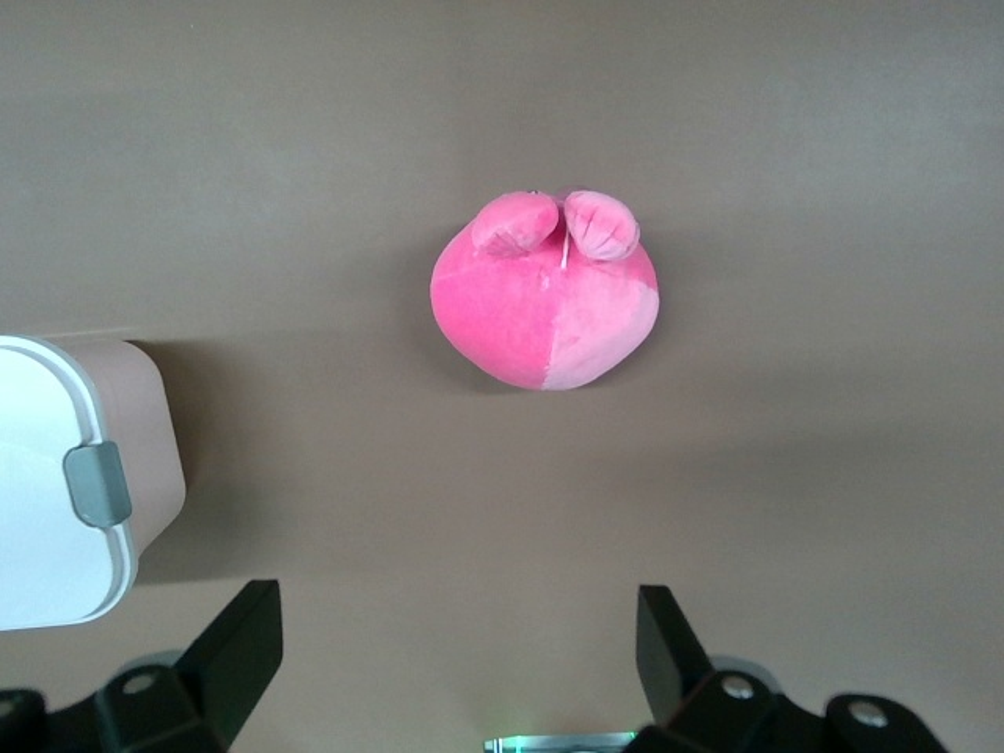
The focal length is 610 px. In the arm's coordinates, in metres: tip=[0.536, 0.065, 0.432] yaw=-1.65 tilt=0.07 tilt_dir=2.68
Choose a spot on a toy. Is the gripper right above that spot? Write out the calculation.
Toy: pixel (545, 291)
Where the gripper would land: (499, 376)
Offset right in the image: about 0.034 m
Offset up in the image: about 0.071 m
Image right, in the arm's axes = (cos(yaw), sin(yaw)) = (cos(-1.65), sin(-1.65)) = (-0.079, -0.997)
Image up, in the arm's axes = (-sin(yaw), cos(yaw)) = (0.997, -0.079)
Move = offset right * image right + offset up * image up = 0.034 * (-0.079, -0.997) + 0.071 * (0.997, -0.079) = (0.068, -0.040) m
Goal = tip + move = (0.536, 0.065) + (0.068, -0.040) = (0.604, 0.025) m
Distance to move = sqrt(0.068^2 + (-0.040)^2) = 0.079 m
Lined up (within 0.02 m)? 0.079 >= 0.02, so no
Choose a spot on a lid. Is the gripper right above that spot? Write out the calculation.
Lid: pixel (68, 557)
Where the gripper would land: (499, 376)
Offset right in the image: about -0.326 m
Offset up in the image: about -0.123 m
Image right, in the arm's axes = (cos(yaw), sin(yaw)) = (cos(-1.65), sin(-1.65)) = (-0.079, -0.997)
Image up, in the arm's axes = (-sin(yaw), cos(yaw)) = (0.997, -0.079)
Move = offset right * image right + offset up * image up = -0.326 * (-0.079, -0.997) + (-0.123) * (0.997, -0.079) = (-0.097, 0.335) m
Goal = tip + move = (0.536, 0.065) + (-0.097, 0.335) = (0.439, 0.400) m
Distance to move = sqrt((-0.097)^2 + 0.335^2) = 0.349 m
Lined up (within 0.02 m)? 0.349 >= 0.02, so no
